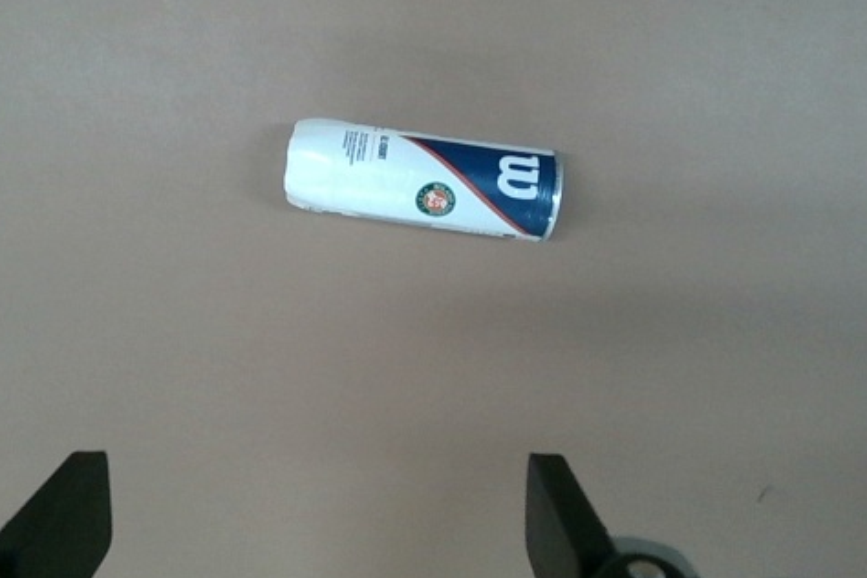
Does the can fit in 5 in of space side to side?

yes

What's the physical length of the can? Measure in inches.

8.2

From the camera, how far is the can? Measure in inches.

21.2

